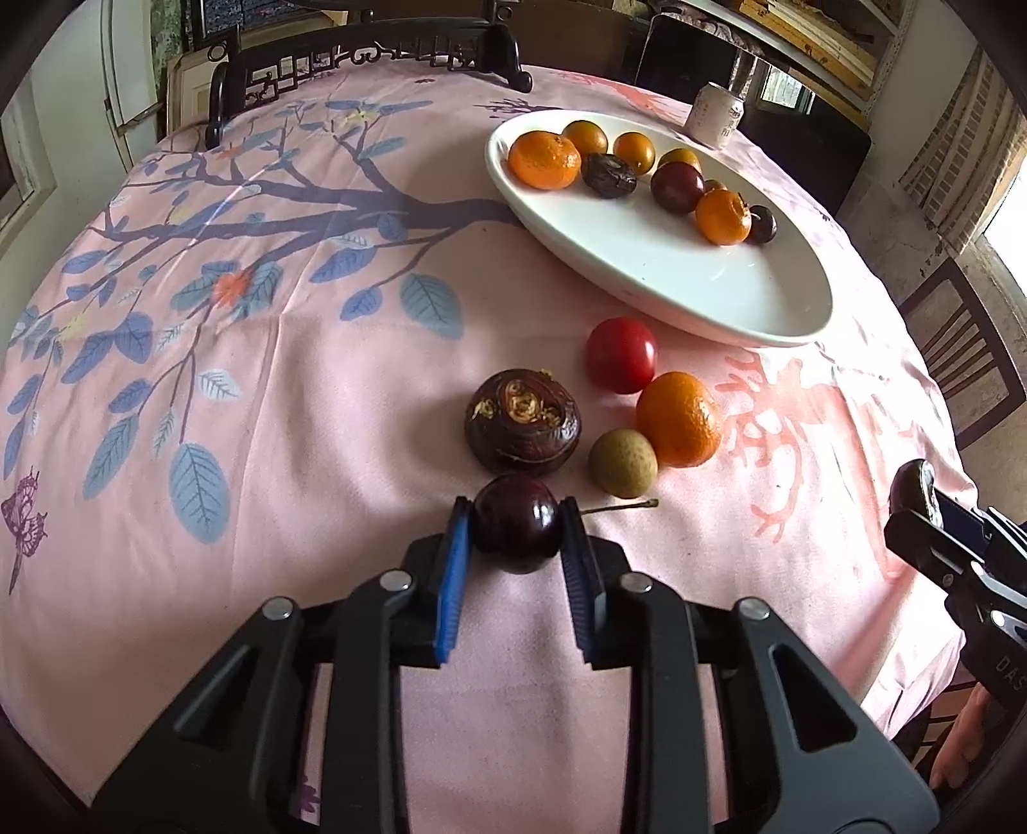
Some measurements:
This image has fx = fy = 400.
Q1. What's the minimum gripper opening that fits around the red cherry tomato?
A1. 29 mm.

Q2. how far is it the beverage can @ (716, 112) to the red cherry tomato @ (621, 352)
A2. 458 mm.

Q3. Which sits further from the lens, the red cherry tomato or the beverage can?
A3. The beverage can.

